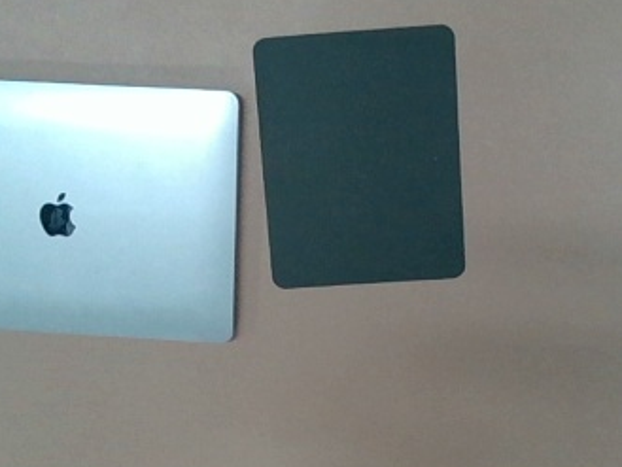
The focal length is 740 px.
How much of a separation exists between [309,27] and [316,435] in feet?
1.148

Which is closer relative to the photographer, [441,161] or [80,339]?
[441,161]

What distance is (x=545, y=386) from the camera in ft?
2.054

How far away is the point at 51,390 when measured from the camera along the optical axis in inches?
25.97

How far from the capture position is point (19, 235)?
63.4 centimetres

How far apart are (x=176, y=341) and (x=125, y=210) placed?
120 mm

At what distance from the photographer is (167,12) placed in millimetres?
607

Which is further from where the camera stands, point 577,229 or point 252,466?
point 252,466

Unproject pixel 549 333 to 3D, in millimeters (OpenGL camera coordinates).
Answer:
(206, -87, -620)

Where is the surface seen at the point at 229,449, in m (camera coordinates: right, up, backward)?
(-0.072, -0.193, -0.655)

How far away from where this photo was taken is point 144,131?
2.009 feet

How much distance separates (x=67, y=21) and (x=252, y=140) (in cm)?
17.9

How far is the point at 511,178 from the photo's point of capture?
23.77 inches

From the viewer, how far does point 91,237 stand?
62.9 centimetres

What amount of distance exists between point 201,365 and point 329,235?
162 mm

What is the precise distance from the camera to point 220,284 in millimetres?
625

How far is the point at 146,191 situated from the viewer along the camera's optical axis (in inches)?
24.37

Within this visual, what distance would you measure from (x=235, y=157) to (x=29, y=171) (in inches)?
6.85

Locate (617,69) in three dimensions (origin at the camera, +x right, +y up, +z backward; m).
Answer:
(0.250, 0.134, -0.586)

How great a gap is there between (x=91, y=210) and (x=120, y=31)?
0.491ft

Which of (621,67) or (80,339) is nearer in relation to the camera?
(621,67)
